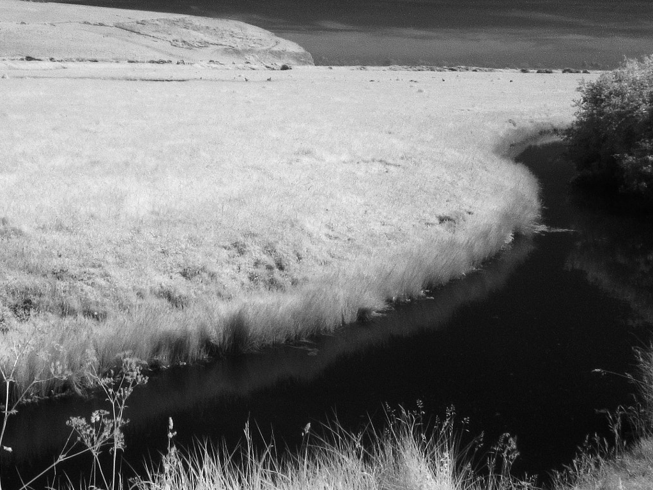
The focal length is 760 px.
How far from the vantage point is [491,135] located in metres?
37.1

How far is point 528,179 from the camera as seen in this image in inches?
1122

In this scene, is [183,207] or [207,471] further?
[183,207]

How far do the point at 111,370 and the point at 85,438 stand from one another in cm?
667

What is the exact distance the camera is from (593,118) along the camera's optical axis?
3042 cm

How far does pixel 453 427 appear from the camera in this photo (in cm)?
1066

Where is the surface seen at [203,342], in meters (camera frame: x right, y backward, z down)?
(-2.12, -12.95, 1.64)

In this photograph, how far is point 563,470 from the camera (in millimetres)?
9604

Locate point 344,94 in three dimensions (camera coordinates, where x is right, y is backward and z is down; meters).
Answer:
(1.18, -53.14, -10.72)

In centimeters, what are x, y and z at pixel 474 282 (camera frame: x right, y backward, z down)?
(331, -1766, 82)

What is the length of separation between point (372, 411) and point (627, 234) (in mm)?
14359

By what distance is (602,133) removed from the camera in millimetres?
29716

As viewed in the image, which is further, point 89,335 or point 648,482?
point 89,335

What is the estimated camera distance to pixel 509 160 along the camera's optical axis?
3255cm

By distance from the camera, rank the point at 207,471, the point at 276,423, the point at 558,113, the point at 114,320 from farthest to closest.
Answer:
the point at 558,113 > the point at 114,320 > the point at 276,423 > the point at 207,471

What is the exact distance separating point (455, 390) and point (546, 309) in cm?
494

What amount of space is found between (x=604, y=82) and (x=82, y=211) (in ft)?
72.2

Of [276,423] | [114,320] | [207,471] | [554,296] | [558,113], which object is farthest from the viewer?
[558,113]

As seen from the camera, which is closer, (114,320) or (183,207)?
(114,320)

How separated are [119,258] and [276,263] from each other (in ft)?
11.1

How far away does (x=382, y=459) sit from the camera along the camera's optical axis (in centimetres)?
896

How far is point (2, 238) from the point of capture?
46.8 ft

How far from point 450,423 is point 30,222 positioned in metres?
9.48
